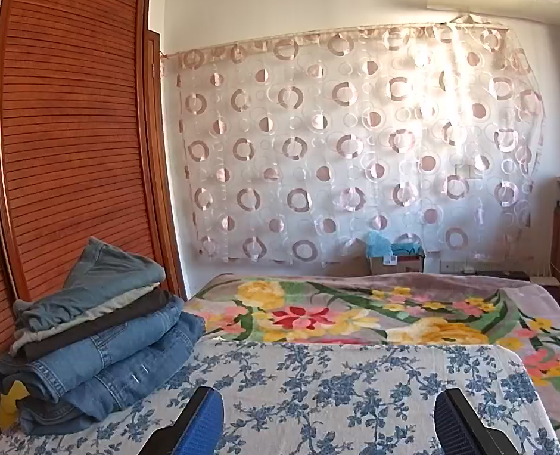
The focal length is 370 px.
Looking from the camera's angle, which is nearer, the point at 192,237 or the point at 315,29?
the point at 315,29

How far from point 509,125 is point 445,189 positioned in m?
0.568

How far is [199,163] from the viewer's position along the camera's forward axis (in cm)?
237.4

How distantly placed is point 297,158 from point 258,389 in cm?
188.2

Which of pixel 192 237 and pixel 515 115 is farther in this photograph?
pixel 192 237

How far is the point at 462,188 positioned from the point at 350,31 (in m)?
1.146

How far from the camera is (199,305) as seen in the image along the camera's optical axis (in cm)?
136.8

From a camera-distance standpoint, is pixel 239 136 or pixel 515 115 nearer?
pixel 515 115

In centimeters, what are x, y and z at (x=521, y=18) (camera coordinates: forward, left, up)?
(163.2, -136.8, 138.1)

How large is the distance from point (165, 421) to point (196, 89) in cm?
226.1

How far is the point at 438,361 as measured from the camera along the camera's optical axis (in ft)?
1.389

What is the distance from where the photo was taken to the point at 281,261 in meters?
2.341

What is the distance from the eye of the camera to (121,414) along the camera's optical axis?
39.1 centimetres

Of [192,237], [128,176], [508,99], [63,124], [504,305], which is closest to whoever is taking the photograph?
[63,124]

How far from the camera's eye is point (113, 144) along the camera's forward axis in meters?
1.230

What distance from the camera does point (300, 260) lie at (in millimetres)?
2305

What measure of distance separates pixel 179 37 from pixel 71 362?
2.466 metres

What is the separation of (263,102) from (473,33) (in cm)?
133.5

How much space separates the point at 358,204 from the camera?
2.152m

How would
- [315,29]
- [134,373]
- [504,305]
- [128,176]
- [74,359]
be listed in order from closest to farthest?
[74,359], [134,373], [504,305], [128,176], [315,29]

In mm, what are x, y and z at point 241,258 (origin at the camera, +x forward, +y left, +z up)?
(2418, 253, -199)

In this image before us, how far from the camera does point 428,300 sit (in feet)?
4.079

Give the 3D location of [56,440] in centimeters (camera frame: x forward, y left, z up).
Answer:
(34.0, 29.1, -24.0)
